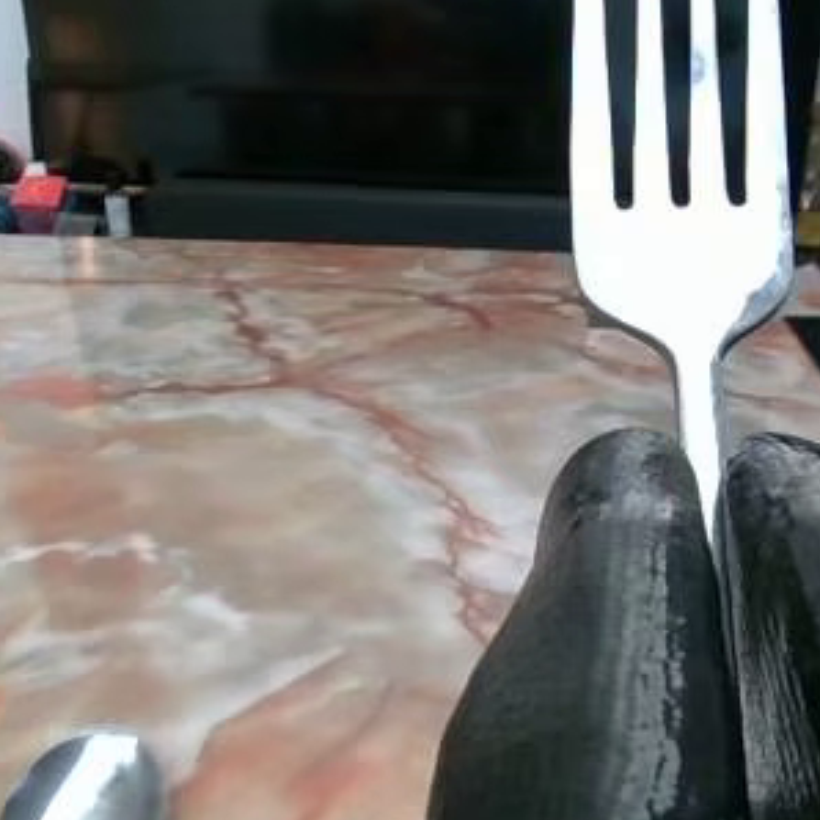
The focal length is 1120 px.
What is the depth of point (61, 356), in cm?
59.5
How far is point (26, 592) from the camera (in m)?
0.376
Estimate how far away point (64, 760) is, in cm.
27.1
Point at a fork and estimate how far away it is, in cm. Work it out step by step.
Pixel: (694, 273)
Edge pixels: (574, 218), (789, 207)
Span in pixels = √((789 − 574)² + (218 − 207)²) = 215 px
True span ≈ 2.2 cm
Distance = focal length × true span ÷ span in pixels = 1120 × 2.2 ÷ 215 = 11.5 cm
